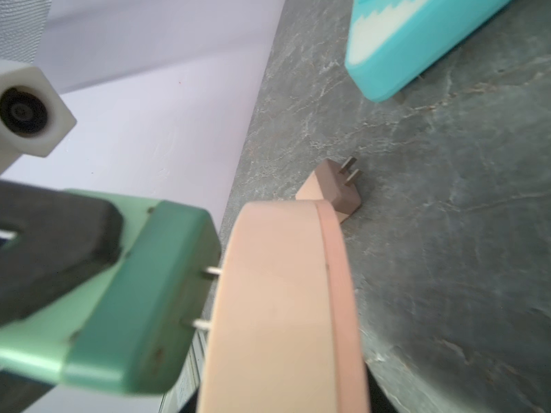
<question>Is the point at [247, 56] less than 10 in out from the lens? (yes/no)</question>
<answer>no</answer>
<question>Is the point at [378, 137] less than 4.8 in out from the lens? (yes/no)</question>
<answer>no</answer>
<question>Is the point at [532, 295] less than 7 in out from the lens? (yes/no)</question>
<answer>yes</answer>
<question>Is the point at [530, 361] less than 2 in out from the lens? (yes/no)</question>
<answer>no</answer>
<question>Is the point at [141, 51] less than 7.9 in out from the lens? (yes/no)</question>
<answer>no</answer>
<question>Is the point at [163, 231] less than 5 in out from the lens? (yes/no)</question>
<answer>yes</answer>
